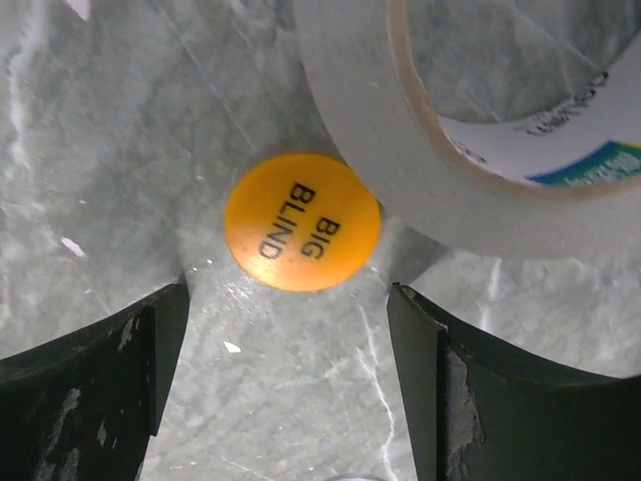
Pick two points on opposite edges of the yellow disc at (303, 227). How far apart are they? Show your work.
Real span ≈ 4.7 cm
Edge pixels: (255, 168), (345, 278)
Apparent span = √((345 - 255)² + (278 - 168)²) = 142 px
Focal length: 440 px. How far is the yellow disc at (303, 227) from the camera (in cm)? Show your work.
Depth = focal length · real span / apparent span = 440 · 4.7 / 142 = 14.6 cm
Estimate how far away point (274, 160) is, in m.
0.126
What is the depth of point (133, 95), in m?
0.117
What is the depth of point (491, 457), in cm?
6.8
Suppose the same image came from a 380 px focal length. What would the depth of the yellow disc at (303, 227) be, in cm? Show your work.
Depth = focal length · real span / apparent span = 380 · 4.7 / 142 = 12.6 cm
